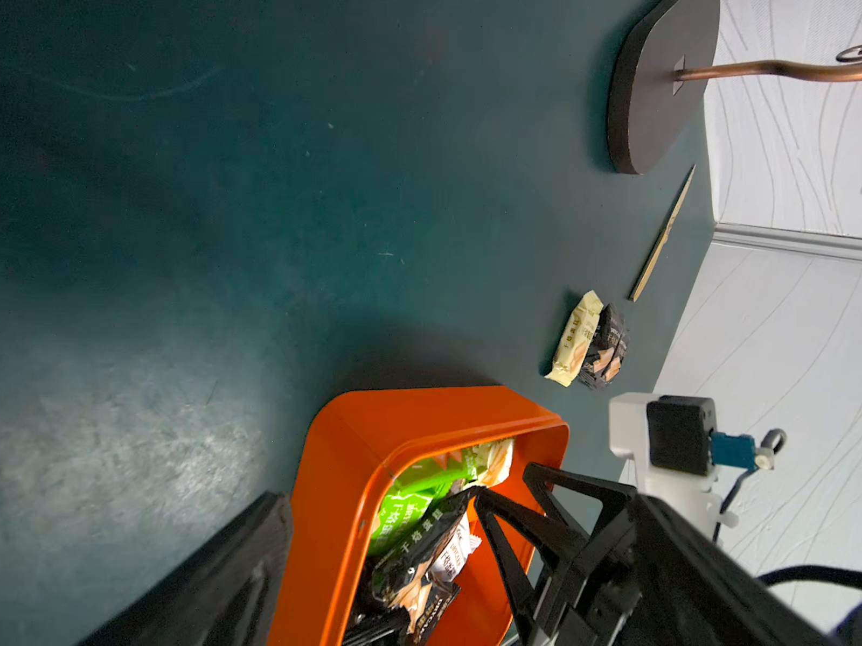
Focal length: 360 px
**With respect to the gripper, is the pale yellow packet seen at (575,339) located on the left or on the right? Answer in a sentence.**
I'm going with right.

**On which side, left or right, of the fingers is the black cookie packet seen at (604,359)? Tell me briefly.**
Hmm, right.

**how far do the fingers have to go forward to get to the black cookie packet seen at (604,359)
Tell me briefly.**
10.3 inches ahead.

**Distance the end effector must still advance to draw even with the pale yellow packet seen at (575,339)? Tell me briefly.**
The pale yellow packet seen at (575,339): 9.1 inches.

